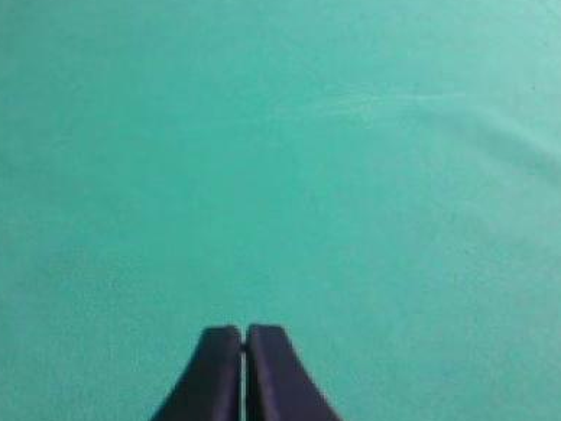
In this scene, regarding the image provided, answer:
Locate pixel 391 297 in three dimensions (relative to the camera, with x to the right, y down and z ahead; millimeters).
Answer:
(45, 36, 297)

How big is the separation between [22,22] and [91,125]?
0.12 meters

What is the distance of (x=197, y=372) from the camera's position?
0.10m

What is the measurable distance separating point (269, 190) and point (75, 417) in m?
0.14

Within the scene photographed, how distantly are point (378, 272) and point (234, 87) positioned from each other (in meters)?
0.15

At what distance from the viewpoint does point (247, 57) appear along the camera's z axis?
0.42m

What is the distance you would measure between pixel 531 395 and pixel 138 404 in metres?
0.14

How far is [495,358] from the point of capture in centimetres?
27.9

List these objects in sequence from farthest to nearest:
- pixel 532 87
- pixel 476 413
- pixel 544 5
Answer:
pixel 544 5, pixel 532 87, pixel 476 413

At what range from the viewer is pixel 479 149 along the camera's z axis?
1.198 feet

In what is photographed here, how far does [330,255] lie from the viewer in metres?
0.31

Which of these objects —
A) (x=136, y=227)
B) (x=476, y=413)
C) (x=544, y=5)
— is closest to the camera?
(x=476, y=413)

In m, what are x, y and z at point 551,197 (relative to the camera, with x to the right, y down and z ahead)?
(0.126, -0.006, 0.342)

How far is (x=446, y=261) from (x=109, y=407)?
15.2cm

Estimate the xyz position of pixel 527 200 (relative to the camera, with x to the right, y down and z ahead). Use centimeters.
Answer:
(11.4, -0.5, 34.0)

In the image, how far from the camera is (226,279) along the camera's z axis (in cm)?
30.1

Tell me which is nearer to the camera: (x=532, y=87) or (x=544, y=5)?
(x=532, y=87)

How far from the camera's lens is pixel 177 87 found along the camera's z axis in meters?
0.40

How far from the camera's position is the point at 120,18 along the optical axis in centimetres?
44.8

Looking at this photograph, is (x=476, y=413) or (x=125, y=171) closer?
(x=476, y=413)

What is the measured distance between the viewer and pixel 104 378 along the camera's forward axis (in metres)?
0.27

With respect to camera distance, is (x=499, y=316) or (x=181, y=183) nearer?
(x=499, y=316)

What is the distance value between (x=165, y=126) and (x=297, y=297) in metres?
0.13
